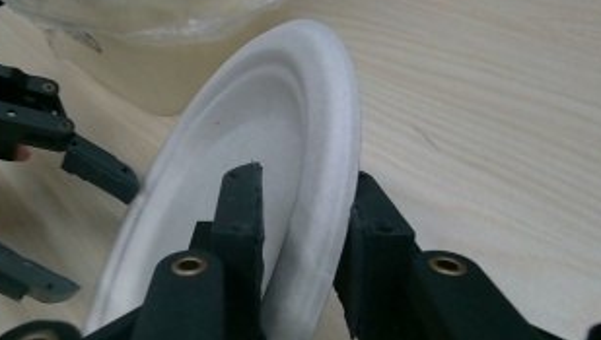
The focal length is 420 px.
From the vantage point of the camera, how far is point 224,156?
0.185 meters

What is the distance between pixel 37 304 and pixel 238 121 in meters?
0.141

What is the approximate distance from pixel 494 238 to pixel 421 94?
10.3 cm

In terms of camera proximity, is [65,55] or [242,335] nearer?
[242,335]

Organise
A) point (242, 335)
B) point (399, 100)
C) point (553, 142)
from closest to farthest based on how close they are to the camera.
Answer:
point (242, 335) < point (553, 142) < point (399, 100)

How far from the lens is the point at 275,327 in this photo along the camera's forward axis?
7.7 cm

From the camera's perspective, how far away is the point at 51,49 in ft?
1.143

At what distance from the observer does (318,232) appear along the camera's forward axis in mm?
79

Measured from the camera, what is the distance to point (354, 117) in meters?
0.090

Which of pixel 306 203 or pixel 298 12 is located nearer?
pixel 306 203

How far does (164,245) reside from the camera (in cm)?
19.5

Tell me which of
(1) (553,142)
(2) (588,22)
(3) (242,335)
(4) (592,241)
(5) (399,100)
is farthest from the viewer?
(2) (588,22)

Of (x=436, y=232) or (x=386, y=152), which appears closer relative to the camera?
(x=436, y=232)

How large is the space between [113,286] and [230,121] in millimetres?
97

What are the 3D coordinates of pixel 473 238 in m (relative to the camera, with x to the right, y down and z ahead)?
(0.079, 0.031, 0.204)

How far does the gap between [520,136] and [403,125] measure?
60mm

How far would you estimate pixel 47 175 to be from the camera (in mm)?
258

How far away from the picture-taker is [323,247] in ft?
0.256

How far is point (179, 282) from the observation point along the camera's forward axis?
64 millimetres

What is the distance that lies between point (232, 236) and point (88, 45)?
256mm

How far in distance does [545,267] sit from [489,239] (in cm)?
2.4

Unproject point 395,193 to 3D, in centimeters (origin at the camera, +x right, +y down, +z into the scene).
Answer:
(4.8, 1.2, 22.4)

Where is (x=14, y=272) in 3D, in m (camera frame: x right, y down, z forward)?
(-0.112, 0.040, 0.154)
